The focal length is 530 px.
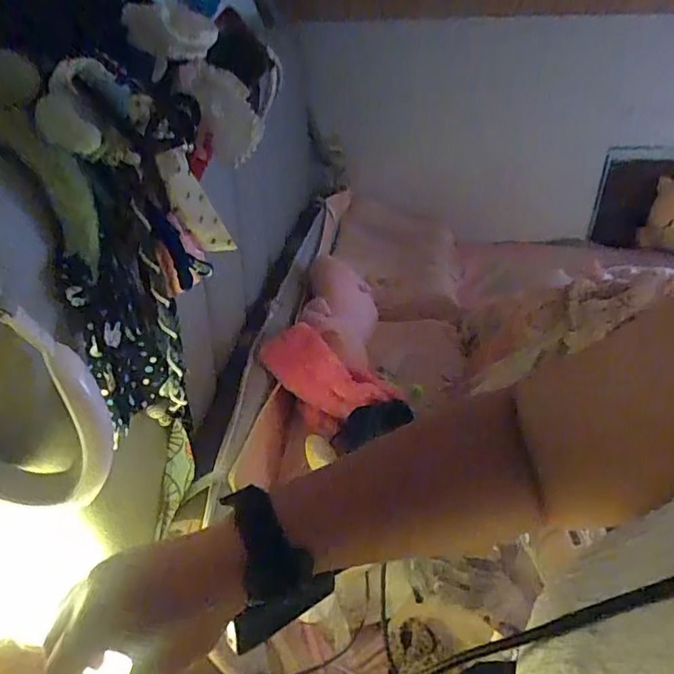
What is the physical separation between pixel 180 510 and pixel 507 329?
71.2cm

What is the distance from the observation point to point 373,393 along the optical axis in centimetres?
87.2

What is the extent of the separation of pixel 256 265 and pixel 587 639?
0.992 m

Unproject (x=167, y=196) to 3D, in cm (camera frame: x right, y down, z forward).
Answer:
(-14.9, -12.4, 46.8)

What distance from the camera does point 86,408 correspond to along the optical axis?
38.9cm

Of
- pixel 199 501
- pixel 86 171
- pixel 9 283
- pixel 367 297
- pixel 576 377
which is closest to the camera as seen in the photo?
pixel 576 377

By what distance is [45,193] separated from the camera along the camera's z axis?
1.293ft

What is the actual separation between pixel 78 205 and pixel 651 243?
1.677 meters

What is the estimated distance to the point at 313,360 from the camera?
863 millimetres

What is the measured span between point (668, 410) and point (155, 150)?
0.415m

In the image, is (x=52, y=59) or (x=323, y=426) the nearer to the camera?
(x=52, y=59)

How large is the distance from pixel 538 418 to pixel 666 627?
0.152 metres

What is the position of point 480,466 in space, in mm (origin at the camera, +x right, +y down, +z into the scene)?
(89, 80, 332)

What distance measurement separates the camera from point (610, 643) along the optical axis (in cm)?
20.3

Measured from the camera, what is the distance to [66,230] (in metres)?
0.411

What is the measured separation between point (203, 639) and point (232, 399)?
628 millimetres

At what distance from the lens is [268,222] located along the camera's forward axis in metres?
1.080

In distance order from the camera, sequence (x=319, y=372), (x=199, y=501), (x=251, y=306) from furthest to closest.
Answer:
(x=251, y=306) → (x=319, y=372) → (x=199, y=501)

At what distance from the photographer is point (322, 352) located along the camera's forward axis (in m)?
0.864

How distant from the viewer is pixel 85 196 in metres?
0.417

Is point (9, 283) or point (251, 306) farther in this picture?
point (251, 306)

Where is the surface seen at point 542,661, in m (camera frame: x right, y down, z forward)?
(0.087, 0.138, 0.226)

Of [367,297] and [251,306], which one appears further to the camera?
[367,297]
